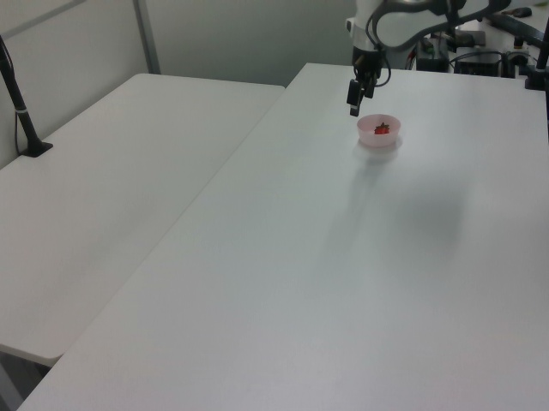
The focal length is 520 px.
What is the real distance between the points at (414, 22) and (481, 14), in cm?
11.6
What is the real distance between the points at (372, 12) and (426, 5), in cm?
16.1
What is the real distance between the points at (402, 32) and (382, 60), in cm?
19.2
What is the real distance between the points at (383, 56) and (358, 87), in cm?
8.8
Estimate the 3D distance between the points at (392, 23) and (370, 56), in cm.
17.6
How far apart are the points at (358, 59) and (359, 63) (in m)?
0.01
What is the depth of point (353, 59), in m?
1.19
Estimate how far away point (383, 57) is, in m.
1.18
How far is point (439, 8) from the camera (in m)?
0.94
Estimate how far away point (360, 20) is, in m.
1.11
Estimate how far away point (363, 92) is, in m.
1.22
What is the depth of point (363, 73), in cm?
119.2
